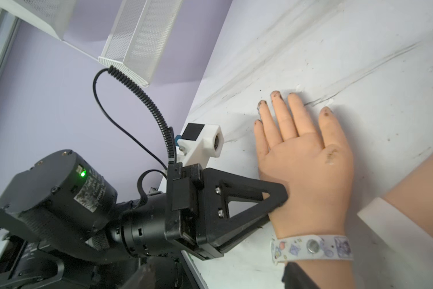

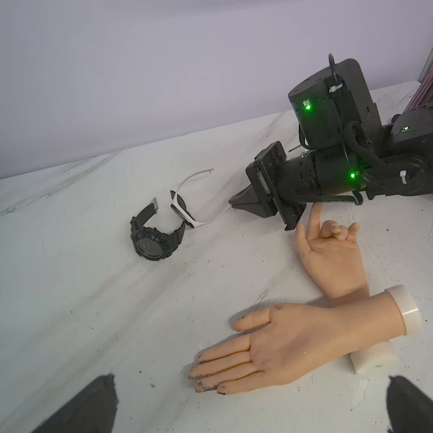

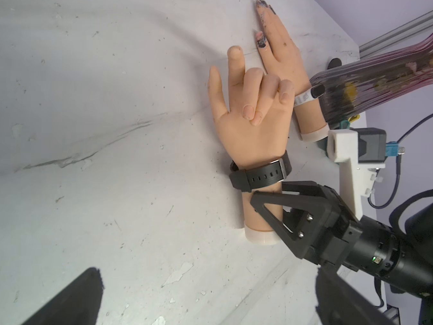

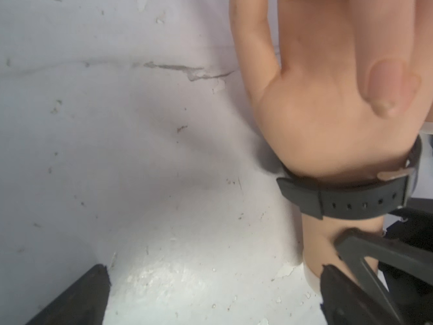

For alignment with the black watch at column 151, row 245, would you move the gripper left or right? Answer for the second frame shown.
Left.
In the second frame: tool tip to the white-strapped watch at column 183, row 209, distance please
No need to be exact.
Approximately 0.40 metres.
